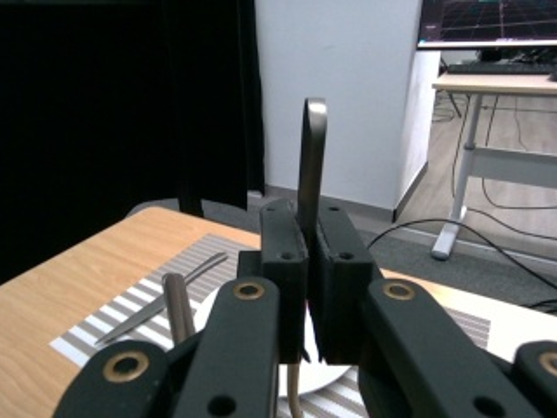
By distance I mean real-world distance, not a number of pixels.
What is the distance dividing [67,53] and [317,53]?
42.78 inches

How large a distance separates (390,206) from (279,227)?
1935mm

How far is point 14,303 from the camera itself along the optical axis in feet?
1.692

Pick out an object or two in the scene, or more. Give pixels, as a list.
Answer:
- fork handle (312, 152)

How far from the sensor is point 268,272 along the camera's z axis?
79mm

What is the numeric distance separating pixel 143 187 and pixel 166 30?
0.644 meters

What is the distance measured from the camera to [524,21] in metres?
1.490

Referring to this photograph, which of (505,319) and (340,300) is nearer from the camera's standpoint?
(340,300)

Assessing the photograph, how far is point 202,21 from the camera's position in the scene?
1.450m

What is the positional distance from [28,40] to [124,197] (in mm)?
651

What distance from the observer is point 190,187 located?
1.792 m

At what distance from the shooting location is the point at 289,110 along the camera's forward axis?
6.584ft

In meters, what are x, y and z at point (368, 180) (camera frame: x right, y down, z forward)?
(0.455, -0.146, 1.944)

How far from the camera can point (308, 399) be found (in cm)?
37.4

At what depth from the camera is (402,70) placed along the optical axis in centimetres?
165.7

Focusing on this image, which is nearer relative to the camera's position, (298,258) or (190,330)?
(298,258)

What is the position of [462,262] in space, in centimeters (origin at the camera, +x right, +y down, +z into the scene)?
(80.1, 23.2, 167.2)

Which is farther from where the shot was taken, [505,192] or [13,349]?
[505,192]
